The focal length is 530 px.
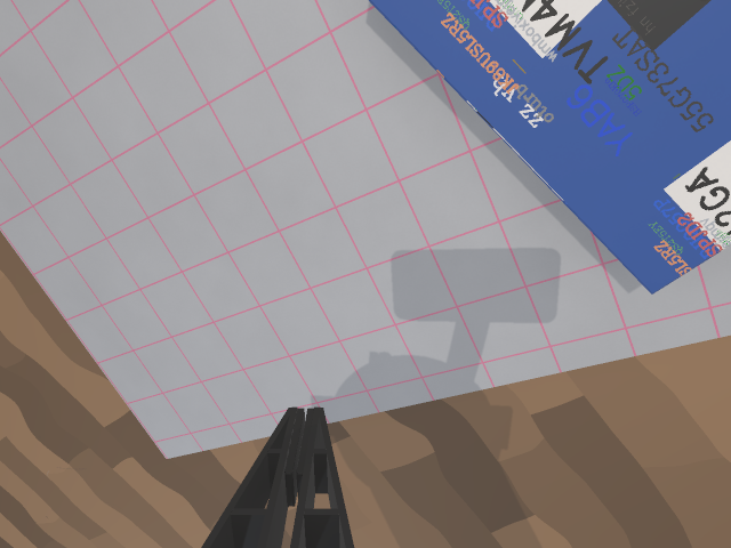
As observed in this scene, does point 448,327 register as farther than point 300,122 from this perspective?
Yes

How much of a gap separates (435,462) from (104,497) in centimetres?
26.6

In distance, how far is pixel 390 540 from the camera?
0.334m

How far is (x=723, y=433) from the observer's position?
0.241 m

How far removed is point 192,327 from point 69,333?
3.69 inches

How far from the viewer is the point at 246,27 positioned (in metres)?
0.218

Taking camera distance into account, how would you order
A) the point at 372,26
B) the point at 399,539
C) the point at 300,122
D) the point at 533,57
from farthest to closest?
the point at 399,539 → the point at 300,122 → the point at 372,26 → the point at 533,57

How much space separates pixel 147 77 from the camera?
0.239 m

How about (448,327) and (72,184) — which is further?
(72,184)

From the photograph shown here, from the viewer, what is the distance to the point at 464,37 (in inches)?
6.77

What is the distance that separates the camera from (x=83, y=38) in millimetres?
239

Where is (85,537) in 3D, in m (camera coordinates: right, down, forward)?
(-0.230, 0.216, 0.432)

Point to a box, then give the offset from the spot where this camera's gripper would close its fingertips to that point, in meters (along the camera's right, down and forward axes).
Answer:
[602,111], offset (0.092, -0.093, 0.030)

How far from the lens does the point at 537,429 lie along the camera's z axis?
267 mm

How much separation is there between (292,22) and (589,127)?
0.400ft

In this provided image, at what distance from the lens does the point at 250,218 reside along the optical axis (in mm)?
257

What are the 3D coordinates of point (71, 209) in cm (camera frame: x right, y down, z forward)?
(-15.9, -3.5, 28.4)

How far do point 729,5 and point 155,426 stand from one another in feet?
1.168
